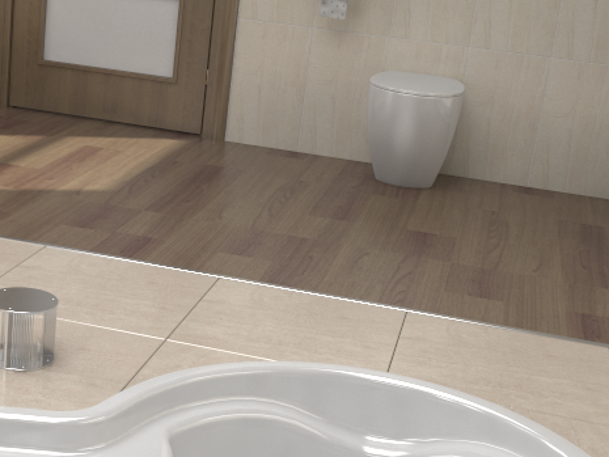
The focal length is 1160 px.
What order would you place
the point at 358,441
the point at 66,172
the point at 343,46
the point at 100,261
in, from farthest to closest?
the point at 343,46
the point at 66,172
the point at 100,261
the point at 358,441

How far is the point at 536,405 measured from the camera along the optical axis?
2.54 metres

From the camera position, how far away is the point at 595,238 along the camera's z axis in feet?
13.0

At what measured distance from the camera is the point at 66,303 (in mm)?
2761

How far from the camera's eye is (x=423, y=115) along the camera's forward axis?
13.5 ft

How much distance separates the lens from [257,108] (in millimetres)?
4713

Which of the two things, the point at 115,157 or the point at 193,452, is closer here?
the point at 193,452

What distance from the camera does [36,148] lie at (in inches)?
167

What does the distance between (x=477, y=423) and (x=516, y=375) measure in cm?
28

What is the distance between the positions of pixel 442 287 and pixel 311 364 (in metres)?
0.81

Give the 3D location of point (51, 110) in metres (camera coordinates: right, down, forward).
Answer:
(-1.08, -0.50, 4.89)

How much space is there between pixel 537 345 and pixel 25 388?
4.22 feet

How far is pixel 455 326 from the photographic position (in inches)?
116

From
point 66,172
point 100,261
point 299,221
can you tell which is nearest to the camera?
point 100,261

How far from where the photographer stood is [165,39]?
15.6 feet

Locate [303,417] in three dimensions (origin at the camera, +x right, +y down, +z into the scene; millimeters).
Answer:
(-4, 409, 2524)

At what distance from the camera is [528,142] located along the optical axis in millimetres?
4557

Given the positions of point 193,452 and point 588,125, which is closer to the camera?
point 193,452

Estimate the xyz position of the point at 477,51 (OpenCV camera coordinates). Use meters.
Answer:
(0.65, -0.67, 4.51)

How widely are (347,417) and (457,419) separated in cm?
24

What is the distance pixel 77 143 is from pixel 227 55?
713 mm

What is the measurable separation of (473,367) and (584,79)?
207 cm

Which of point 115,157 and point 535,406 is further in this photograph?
point 115,157
